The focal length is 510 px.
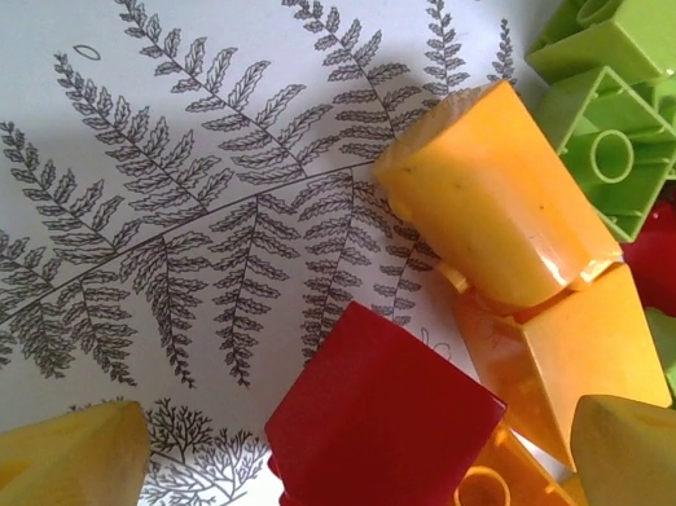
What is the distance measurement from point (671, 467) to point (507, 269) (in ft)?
0.158

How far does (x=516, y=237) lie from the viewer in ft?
0.337

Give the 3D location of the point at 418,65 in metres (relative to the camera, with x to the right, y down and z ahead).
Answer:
(0.021, -0.049, 0.128)

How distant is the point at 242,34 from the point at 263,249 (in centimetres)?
5.0

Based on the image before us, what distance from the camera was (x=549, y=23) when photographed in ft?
0.450

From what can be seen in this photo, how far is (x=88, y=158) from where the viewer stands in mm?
109

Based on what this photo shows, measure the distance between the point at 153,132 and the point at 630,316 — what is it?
115mm

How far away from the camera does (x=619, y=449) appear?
7.8 centimetres

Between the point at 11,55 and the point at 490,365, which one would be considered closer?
the point at 11,55

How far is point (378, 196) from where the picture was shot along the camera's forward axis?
0.128 m

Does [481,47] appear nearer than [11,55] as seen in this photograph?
No

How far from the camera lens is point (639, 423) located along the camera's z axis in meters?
0.076

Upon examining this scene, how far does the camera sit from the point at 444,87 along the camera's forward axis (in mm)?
131

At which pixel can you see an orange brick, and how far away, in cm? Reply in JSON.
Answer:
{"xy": [488, 197], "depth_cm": 10.0}

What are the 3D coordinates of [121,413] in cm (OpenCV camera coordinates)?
(-3.7, 2.7, 8.6)

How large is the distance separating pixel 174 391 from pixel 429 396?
5.9 cm

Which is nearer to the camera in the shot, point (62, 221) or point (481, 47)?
point (62, 221)

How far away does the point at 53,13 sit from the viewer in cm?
10.5
